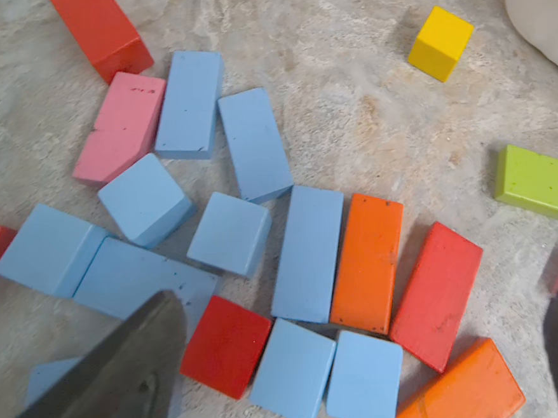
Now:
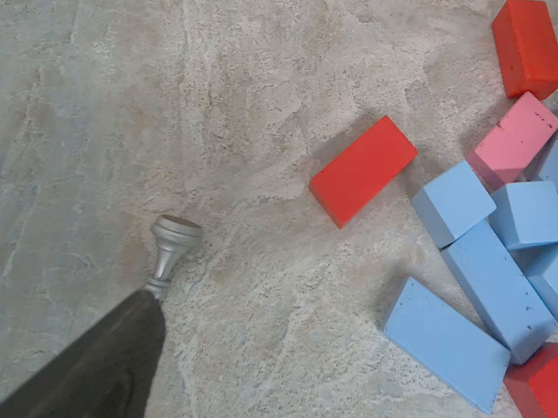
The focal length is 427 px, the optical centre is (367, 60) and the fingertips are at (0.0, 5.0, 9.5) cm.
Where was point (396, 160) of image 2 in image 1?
out of view
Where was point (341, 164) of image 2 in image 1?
out of view
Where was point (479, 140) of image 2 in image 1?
[77, 159]
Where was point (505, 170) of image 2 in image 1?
[115, 171]
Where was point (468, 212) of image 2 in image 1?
[58, 256]
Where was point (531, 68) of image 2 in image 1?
[97, 51]
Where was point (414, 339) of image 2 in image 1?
out of view
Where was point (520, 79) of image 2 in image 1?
[95, 68]
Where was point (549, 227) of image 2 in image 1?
[159, 200]
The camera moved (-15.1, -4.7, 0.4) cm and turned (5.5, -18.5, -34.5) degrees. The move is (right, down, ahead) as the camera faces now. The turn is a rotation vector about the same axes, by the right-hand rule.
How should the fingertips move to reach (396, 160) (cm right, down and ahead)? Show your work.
Same point in image 1: out of view, so can't triangulate
Estimated depth ≈ 24.0 cm
Right of the camera ≈ 1.6 cm
Down from the camera ≈ 5.2 cm
Offset = (right, down, depth) - fingertips = (1.6, 5.2, 24.0) - (0.0, 5.0, 9.5) = (1.6, 0.2, 14.5) cm
Between the fingers? no
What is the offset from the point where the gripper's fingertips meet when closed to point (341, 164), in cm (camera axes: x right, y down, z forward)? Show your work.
Same point in image 1: out of view, so can't triangulate
Estimated depth ≈ 23.5 cm
Right of the camera ≈ -1.4 cm
Down from the camera ≈ 5.3 cm
Offset = (right, down, depth) - fingertips = (-1.4, 5.3, 23.5) - (0.0, 5.0, 9.5) = (-1.4, 0.3, 14.0) cm
Between the fingers? no
